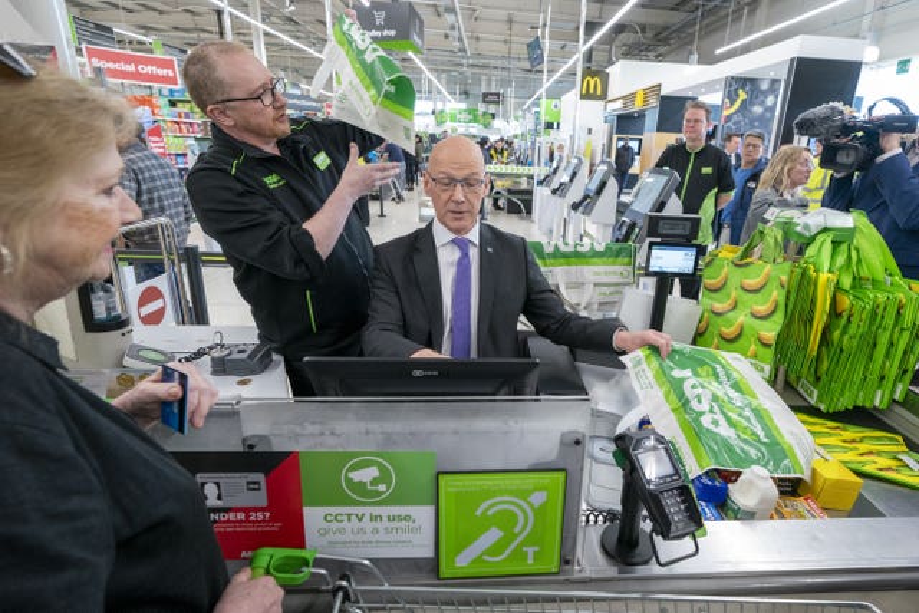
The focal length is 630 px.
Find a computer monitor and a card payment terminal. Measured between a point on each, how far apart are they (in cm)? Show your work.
Computer monitor: pixel (422, 378), depth ≈ 93.2 cm
Card payment terminal: pixel (652, 495), depth ≈ 84.0 cm
Offset in the image plane ≈ 34.6 cm
Depth offset = 93.2 - 84.0 = 9.2 cm
Total distance = √(offset in the image plane² + depth offset²) = √(34.6² + 9.2²) = 35.8 cm
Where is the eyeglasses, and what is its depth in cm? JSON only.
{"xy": [264, 94], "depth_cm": 145.3}
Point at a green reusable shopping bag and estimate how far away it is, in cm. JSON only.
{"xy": [718, 411], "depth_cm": 116.2}
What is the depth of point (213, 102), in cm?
142.8
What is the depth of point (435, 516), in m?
0.875
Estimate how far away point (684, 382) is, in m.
1.198
